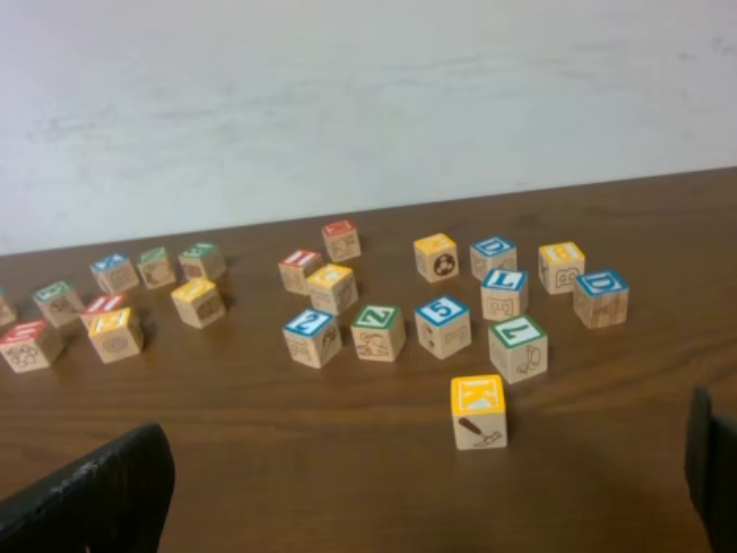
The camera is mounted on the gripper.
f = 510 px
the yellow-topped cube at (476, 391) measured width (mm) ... 29
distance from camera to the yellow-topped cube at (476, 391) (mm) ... 298
